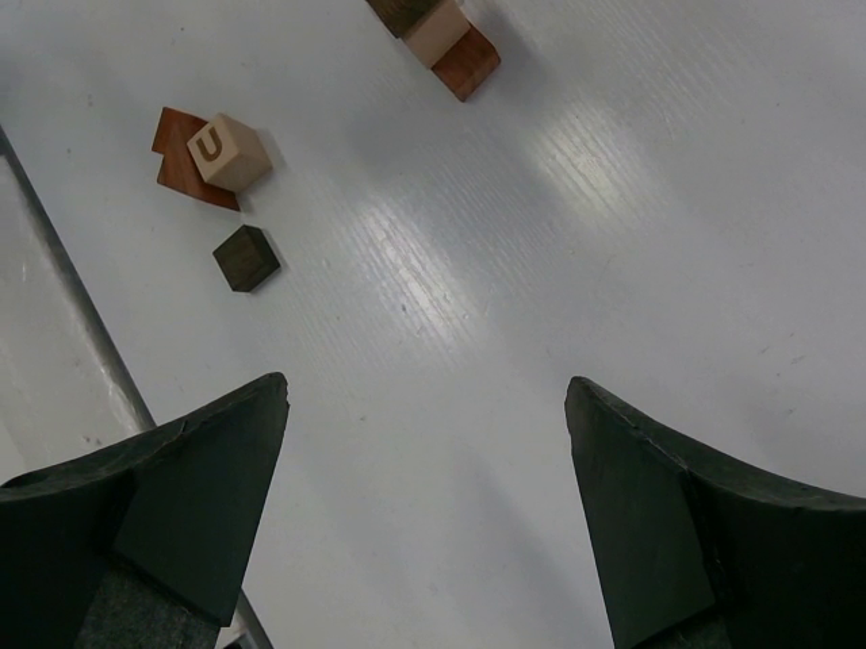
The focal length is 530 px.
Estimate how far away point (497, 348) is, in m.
0.277
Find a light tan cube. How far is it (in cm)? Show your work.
Location: (226, 149)
Opposite edges: (202, 175), (255, 133)
Span in the image = sqrt((255 - 202)**2 + (175 - 133)**2) = 68 px
Actual span ~ 4.2 cm
Depth = focal length * actual span / span in the image = 530 * 4.2 / 68 = 32.7 cm
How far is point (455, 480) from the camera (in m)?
0.285
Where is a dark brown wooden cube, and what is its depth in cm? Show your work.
Location: (248, 260)
Opposite edges: (233, 234), (259, 283)
Span in the image = sqrt((259 - 233)**2 + (283 - 234)**2) = 55 px
Actual span ~ 3.3 cm
Depth = focal length * actual span / span in the image = 530 * 3.3 / 55 = 31.8 cm
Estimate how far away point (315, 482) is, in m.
0.315
